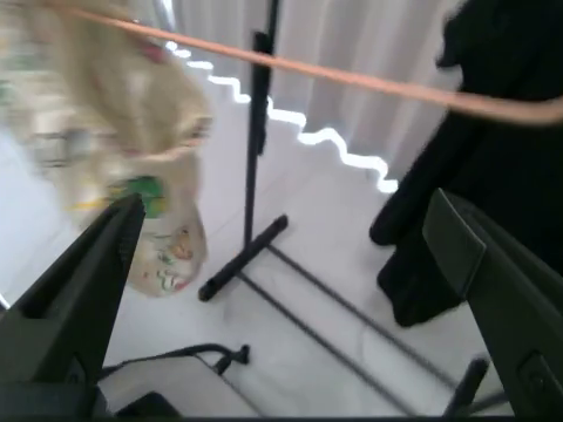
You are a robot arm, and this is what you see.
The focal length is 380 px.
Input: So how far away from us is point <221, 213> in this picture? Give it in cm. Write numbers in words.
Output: one hundred thirty-three centimetres
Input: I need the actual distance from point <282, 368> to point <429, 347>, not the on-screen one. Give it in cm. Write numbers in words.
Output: forty-three centimetres
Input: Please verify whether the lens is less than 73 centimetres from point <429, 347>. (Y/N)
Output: N
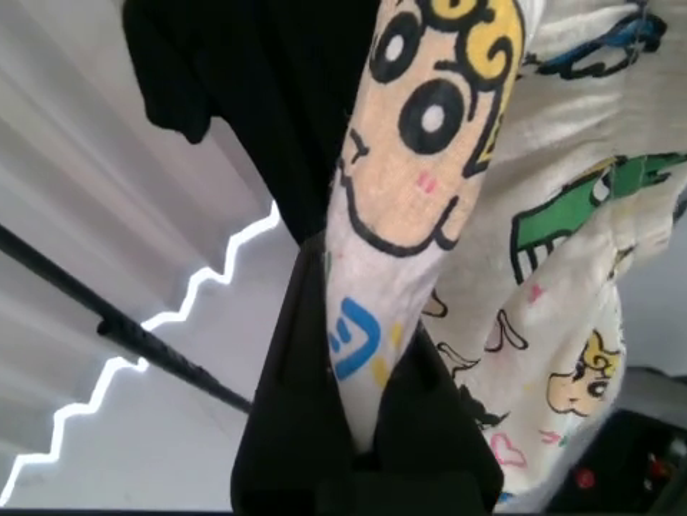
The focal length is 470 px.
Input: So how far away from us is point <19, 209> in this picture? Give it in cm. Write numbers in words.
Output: eighty-seven centimetres
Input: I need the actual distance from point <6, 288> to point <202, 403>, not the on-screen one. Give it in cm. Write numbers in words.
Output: fifty-eight centimetres
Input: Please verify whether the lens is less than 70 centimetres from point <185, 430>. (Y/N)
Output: N
